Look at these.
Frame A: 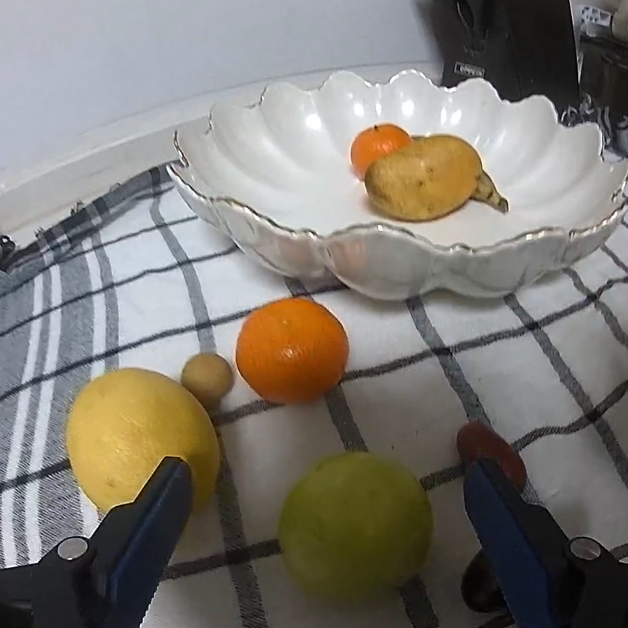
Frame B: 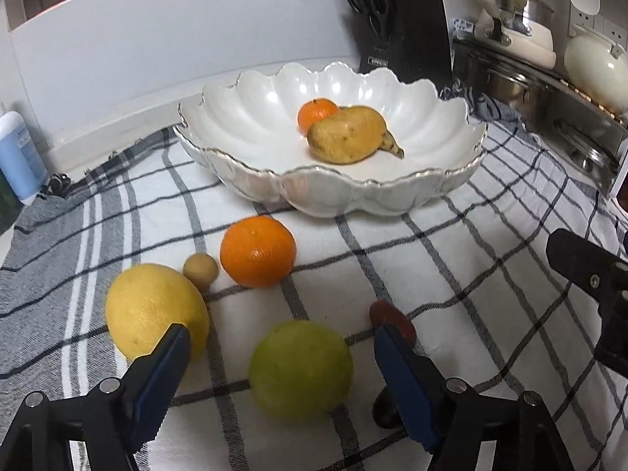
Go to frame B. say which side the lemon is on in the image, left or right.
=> left
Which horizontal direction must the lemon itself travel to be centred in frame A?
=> right
